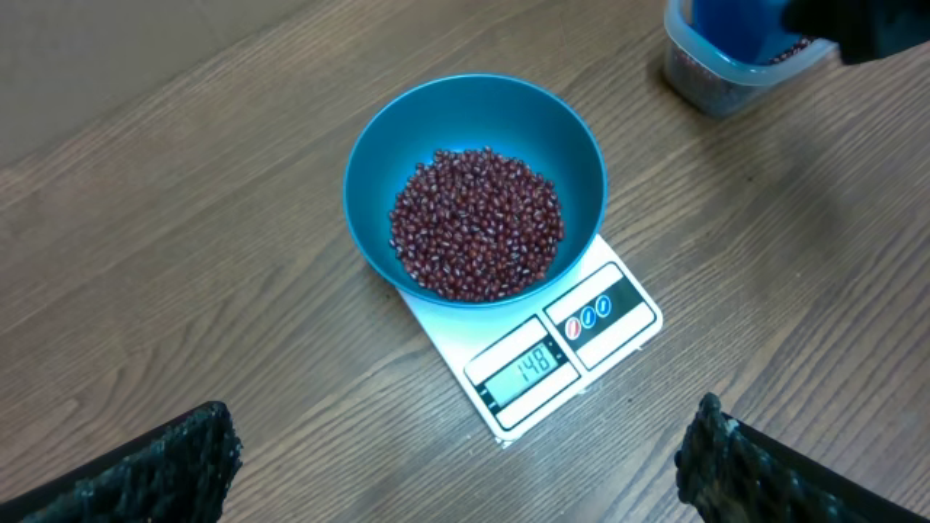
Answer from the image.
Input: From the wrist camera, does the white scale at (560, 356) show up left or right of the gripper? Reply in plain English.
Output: To grasp the white scale at (560, 356), the jaws have to slide right.
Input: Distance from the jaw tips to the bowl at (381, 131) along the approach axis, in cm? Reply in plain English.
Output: The approach-axis offset between the TCP and the bowl at (381, 131) is 26.3 cm.
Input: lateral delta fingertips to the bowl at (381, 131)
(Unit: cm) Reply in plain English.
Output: I need to move sideways to line up with the bowl at (381, 131), and the move is 5.9 cm to the left.
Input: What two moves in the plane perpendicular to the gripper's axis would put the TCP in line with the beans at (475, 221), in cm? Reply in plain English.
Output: The in-plane displacement from the gripper axis to the beans at (475, 221) amounts to 0.7 cm to the right and 5.0 cm down.
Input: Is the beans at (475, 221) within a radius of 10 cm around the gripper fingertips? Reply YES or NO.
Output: NO
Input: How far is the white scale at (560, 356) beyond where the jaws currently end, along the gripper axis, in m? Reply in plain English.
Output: To be level with the white scale at (560, 356), the gripper must still advance 0.207 m.
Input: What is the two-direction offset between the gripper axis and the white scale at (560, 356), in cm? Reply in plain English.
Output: To center the white scale at (560, 356) on the tool axis, the gripper moves 6.8 cm to the right and 13.9 cm down.
